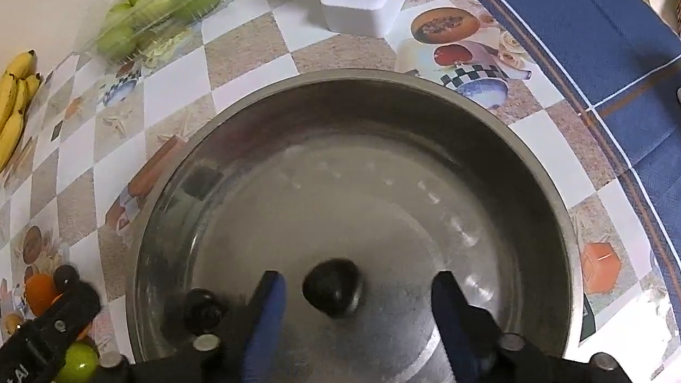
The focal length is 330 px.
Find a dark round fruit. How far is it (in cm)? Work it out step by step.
Position in the image: (333, 289)
Edges: (310, 269), (360, 302)
Size in pixels = √((360 - 310)² + (302 - 269)²) = 60 px
Real size ≈ 2.8 cm
Distance from the camera = focal length · real size / size in pixels = 330 · 2.8 / 60 = 15.4 cm
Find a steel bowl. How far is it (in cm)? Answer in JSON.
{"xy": [532, 168], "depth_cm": 14.1}
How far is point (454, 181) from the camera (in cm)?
17.4
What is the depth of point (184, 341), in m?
0.16
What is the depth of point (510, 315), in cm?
14.8
